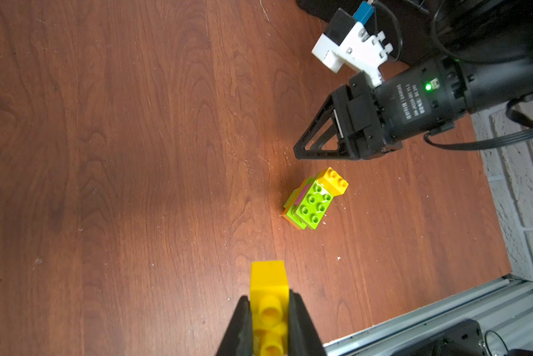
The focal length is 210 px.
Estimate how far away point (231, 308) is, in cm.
27.2
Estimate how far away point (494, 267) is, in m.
0.433
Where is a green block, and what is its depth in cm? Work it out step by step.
Location: (315, 203)
Edge pixels: (303, 221), (323, 187)
Span in the image = sqrt((323 - 303)^2 + (221 - 187)^2) = 39 px
True span ≈ 5.0 cm
Depth = focal length * true span / span in the image = 210 * 5.0 / 39 = 26.9 cm
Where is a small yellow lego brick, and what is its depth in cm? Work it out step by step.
Location: (329, 179)
Edge pixels: (321, 172), (344, 192)
Span in the image = sqrt((344 - 321)^2 + (192 - 172)^2) = 30 px
True span ≈ 3.9 cm
Depth = focal length * true span / span in the image = 210 * 3.9 / 30 = 27.3 cm
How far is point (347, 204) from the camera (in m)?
0.348
